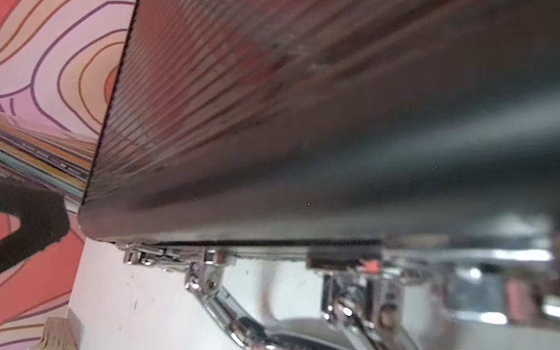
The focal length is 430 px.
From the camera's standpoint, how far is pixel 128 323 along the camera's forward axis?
35.4 centimetres

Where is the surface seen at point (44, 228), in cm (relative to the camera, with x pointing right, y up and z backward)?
(-9.0, -1.9, -18.7)

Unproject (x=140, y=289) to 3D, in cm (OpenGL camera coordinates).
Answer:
(-10.3, -8.1, -35.1)

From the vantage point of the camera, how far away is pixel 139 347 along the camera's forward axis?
1.042ft

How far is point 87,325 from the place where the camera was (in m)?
0.466

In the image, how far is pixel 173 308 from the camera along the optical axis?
282mm

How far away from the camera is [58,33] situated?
0.687 m

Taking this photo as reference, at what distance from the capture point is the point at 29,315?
2.042 feet

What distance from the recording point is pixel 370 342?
0.106m

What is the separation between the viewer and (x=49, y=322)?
546mm

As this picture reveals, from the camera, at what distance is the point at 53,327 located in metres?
0.529
